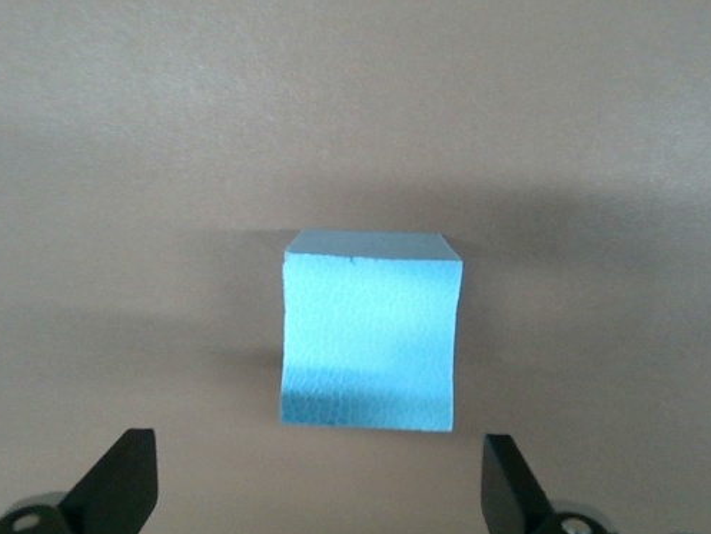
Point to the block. (369, 337)
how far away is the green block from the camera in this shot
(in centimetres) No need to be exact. This image doesn't seem to have a green block in it.
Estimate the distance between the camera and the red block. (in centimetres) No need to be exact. I can't tell, because I don't see any red block.
